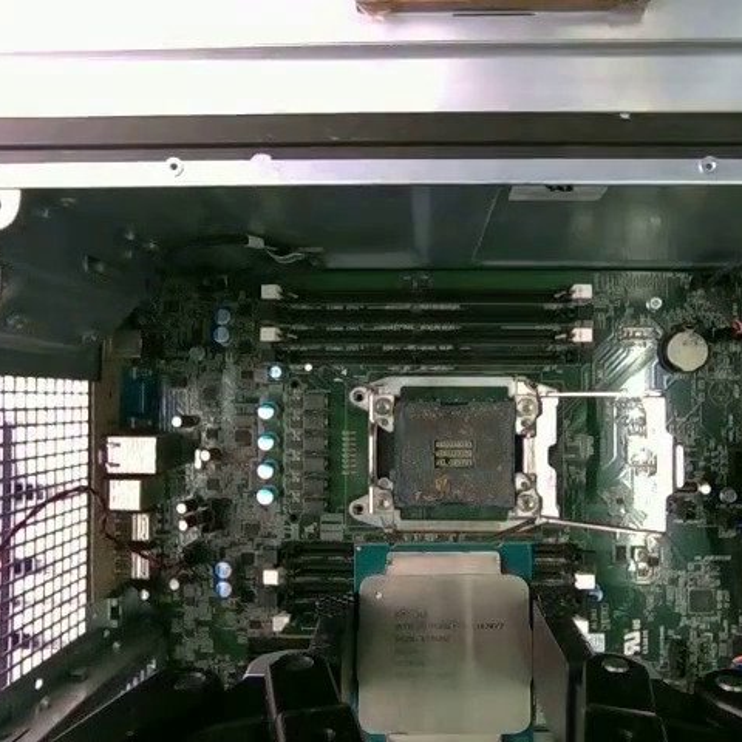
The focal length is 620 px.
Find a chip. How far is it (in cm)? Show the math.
Location: (456, 449)
Edges: (396, 452), (515, 454)
Apparent size = sqrt((515 - 396)**2 + (454 - 452)**2) = 119 px
Real size ~ 5.8 cm
Depth = focal length * real size / apparent size = 620 * 5.8 / 119 = 30.2 cm
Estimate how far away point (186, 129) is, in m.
0.159
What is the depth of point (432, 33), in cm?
32.1
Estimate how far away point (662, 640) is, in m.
0.298
